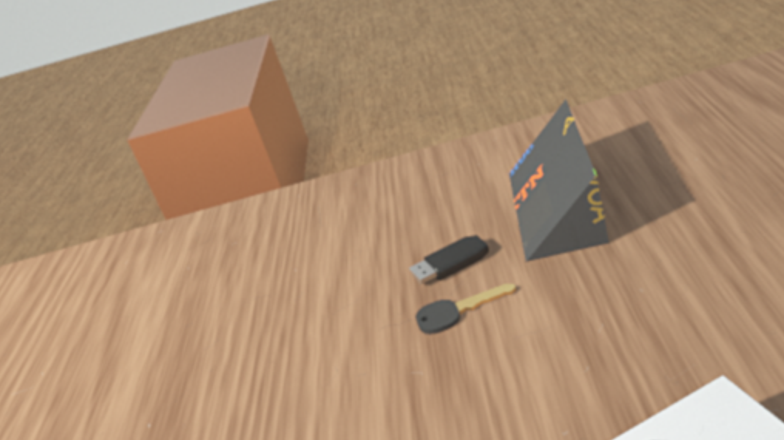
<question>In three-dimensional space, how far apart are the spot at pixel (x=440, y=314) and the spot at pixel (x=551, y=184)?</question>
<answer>~9.4 centimeters</answer>
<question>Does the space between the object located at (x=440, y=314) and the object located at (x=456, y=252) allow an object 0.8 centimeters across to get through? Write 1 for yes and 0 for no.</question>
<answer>1</answer>
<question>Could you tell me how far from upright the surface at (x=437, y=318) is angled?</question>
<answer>~89°</answer>
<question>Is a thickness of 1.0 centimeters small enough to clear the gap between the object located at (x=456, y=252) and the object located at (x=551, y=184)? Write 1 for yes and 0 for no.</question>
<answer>1</answer>
